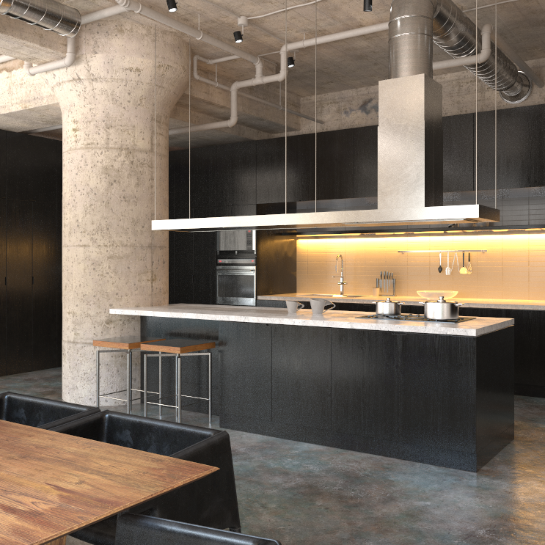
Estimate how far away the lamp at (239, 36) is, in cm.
637.0
